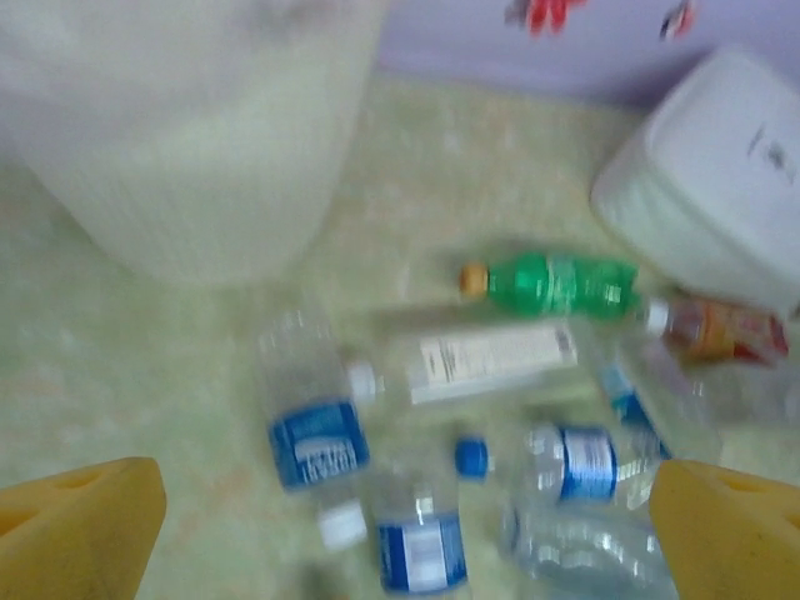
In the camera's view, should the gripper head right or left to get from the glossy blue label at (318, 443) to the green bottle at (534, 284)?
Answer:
right
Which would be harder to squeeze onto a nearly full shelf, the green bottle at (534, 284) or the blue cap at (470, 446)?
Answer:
the green bottle
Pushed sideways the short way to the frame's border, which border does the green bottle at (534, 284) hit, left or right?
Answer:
right
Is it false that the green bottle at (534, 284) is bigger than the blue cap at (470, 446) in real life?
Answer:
no
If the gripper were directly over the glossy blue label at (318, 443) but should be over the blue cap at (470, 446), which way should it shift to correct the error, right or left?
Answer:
right
